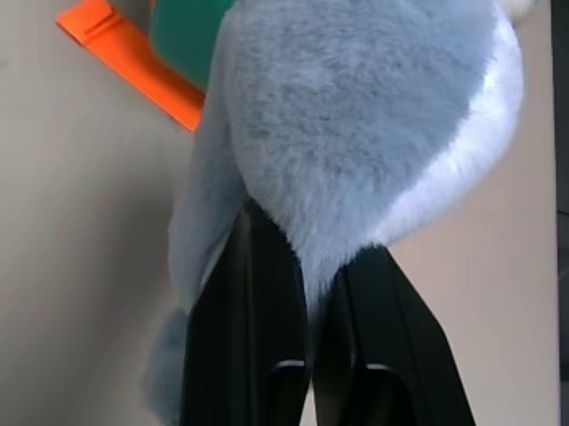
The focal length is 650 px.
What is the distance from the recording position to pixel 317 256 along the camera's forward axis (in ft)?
0.343

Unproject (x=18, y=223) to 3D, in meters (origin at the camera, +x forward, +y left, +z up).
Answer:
(0.269, 0.114, -0.005)

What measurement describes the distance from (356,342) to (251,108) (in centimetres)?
4.5

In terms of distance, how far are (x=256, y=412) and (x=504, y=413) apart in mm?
246

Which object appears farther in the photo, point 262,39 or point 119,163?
point 119,163

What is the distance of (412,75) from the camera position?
0.362 ft

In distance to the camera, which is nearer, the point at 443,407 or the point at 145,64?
the point at 443,407

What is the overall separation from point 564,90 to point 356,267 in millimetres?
1444

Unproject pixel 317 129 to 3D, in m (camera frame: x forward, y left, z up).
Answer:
(0.109, -0.005, 0.014)

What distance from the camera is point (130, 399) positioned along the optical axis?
25.5 cm

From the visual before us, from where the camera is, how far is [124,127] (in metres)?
0.298

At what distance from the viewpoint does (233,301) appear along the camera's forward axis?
9.5 centimetres

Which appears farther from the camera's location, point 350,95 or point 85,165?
point 85,165

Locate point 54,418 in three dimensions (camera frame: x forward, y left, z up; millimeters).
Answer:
(247, 89, -79)

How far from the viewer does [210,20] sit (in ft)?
0.795

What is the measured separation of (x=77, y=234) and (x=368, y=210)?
196mm

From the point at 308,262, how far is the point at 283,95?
0.029 meters

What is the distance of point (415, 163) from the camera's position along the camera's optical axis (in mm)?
110

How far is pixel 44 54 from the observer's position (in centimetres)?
30.2

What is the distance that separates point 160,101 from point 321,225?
218 mm

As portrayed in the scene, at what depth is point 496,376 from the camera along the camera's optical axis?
300mm
